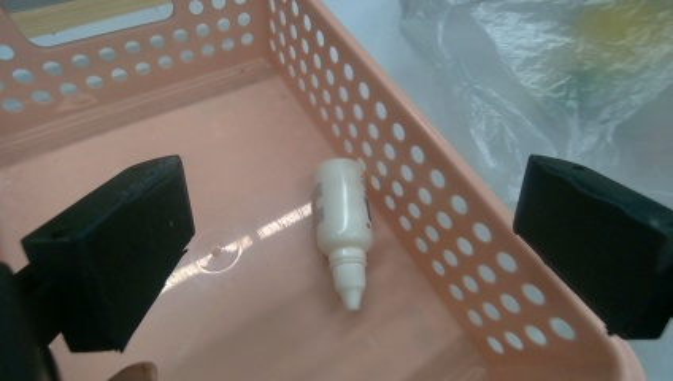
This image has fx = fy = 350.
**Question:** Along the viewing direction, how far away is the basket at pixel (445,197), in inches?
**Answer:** 6

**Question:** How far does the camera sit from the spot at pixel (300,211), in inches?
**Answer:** 8

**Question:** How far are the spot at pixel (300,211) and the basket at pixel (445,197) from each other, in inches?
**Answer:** 4

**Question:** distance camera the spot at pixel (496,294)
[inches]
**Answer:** 6

